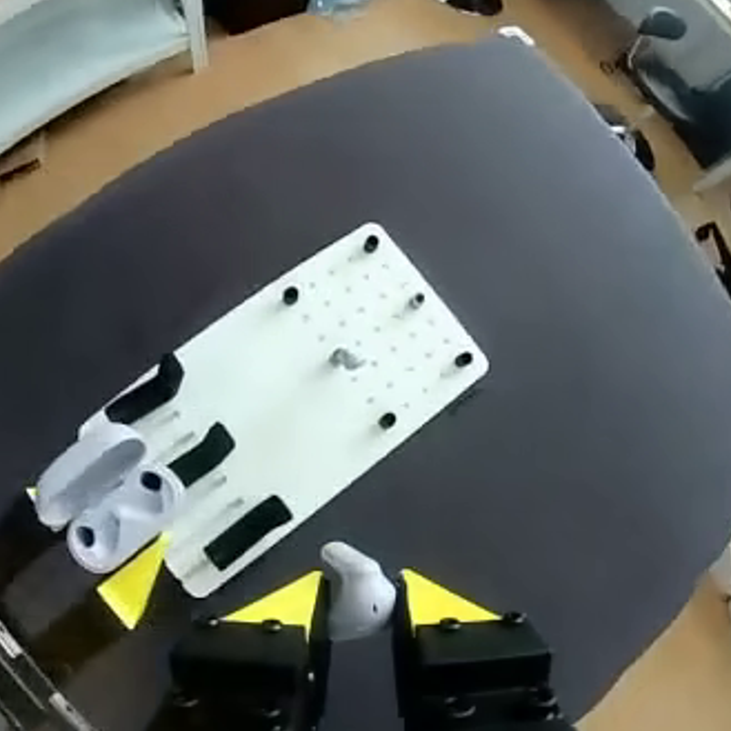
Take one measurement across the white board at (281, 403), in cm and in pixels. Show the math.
Physical size ≈ 15.8 cm
Opposite edges: (216, 322), (346, 485)
Size in pixels = √((346 − 216)² + (485 − 322)²) = 208 px
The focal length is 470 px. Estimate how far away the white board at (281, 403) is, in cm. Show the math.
Depth = focal length × physical size ÷ size in pixels = 470 × 15.8 ÷ 208 = 35.7 cm
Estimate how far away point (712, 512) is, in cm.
42.2
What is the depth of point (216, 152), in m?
0.362
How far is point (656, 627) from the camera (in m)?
0.390
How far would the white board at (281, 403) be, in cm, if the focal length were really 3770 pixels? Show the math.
Depth = focal length × physical size ÷ size in pixels = 3770 × 15.8 ÷ 208 = 286.4 cm
